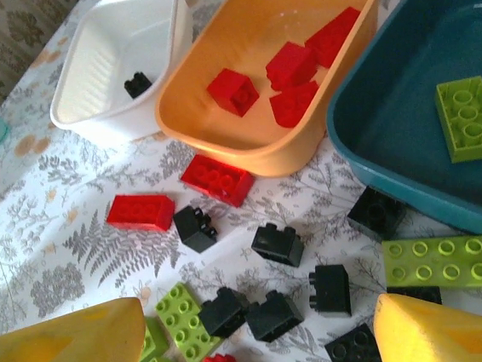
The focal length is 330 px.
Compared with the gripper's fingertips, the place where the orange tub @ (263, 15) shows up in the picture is higher.
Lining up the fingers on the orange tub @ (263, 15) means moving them 12 mm right and 90 mm up.
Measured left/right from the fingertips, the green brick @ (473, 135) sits 166 mm right.
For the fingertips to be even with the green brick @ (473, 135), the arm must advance 173 mm.
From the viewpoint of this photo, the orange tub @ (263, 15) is 400 mm away.
